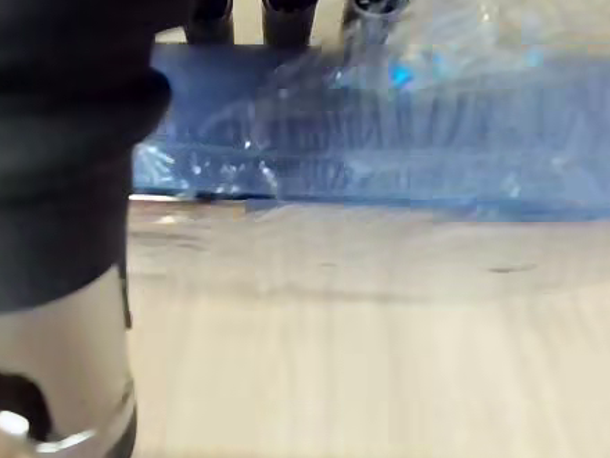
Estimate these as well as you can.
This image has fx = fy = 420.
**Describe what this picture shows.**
A blurry close-up shows a pale wood-like surface with a blue item and clear plastic across the top, some dark tube-like things behind, and a large black and silver object on the left.

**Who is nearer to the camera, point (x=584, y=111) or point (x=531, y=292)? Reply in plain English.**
Should be point (x=584, y=111).

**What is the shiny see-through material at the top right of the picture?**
Clear plastic wrapping

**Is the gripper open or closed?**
Can't tell from this view

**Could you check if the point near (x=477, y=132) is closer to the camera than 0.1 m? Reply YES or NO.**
NO

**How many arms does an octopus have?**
An octopus has eight arms.

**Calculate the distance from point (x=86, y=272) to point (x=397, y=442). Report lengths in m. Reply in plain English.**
0.245 m

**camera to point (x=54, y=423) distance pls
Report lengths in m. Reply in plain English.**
Somewhere near 0.079 m.

